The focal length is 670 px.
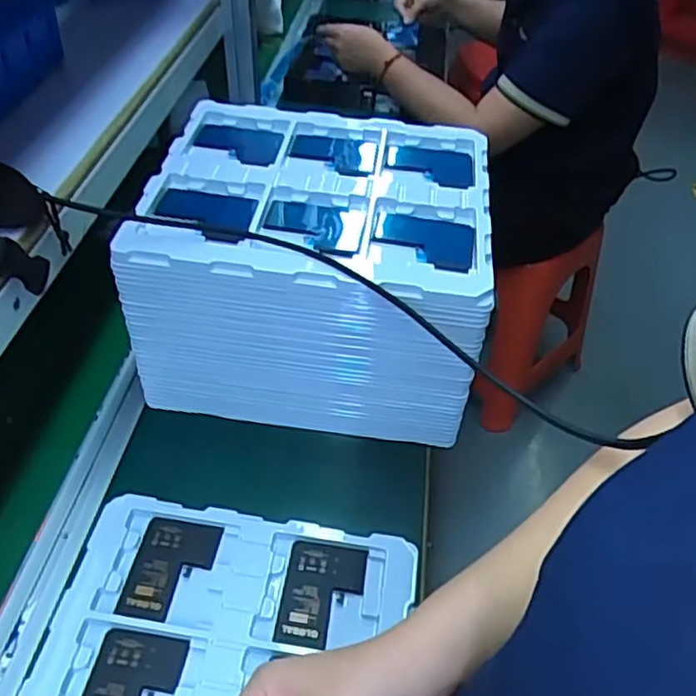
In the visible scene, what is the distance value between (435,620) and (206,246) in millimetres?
362

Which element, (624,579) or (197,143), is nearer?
(624,579)

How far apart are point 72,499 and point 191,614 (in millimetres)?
168

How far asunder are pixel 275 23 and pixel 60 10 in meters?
0.569

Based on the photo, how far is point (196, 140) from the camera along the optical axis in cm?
70.1

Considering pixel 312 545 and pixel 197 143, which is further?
pixel 197 143

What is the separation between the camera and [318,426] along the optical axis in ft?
2.213

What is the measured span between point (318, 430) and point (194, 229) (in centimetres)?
23.7

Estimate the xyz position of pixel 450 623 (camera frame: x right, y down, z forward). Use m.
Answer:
(0.052, 0.140, 0.338)

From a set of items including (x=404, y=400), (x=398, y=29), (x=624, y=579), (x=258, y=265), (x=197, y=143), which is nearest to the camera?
(x=624, y=579)

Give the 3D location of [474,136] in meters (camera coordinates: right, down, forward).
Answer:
(0.134, -0.226, 0.709)

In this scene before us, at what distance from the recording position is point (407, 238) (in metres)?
0.597

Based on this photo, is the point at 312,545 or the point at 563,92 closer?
the point at 312,545

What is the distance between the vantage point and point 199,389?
2.156 ft

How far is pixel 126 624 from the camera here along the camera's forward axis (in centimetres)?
52.5

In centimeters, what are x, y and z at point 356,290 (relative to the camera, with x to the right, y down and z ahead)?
(0.7, -4.6, 54.3)

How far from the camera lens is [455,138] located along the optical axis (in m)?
0.707

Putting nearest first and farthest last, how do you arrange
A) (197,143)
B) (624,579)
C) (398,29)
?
(624,579), (197,143), (398,29)

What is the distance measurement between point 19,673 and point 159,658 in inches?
3.95

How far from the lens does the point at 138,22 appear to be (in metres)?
1.001

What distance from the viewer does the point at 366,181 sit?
0.644 meters

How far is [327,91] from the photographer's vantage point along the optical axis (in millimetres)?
1227

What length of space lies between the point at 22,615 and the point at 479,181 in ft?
1.838
